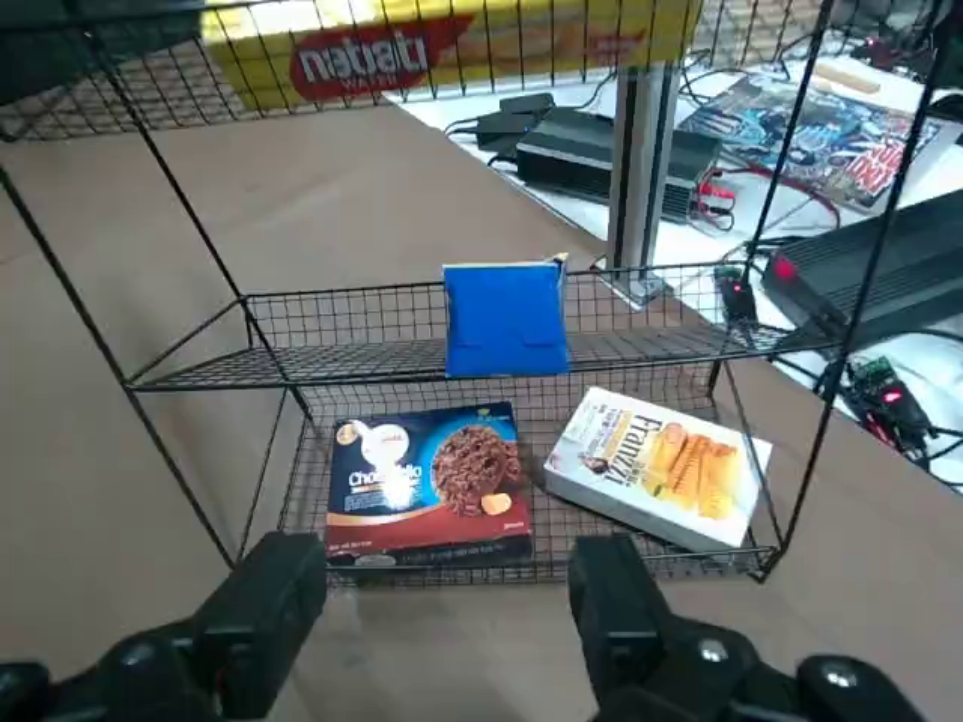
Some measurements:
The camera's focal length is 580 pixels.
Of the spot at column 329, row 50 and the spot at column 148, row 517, the spot at column 329, row 50 is higher.
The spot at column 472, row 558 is 3.5 cm above the work surface.
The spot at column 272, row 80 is 36.9 cm above the work surface.
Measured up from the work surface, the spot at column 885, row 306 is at 5.1 cm.
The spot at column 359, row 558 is 5.7 cm above the work surface.
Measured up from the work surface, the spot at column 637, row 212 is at 10.8 cm.
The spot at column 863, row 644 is 0.0 cm above the work surface.
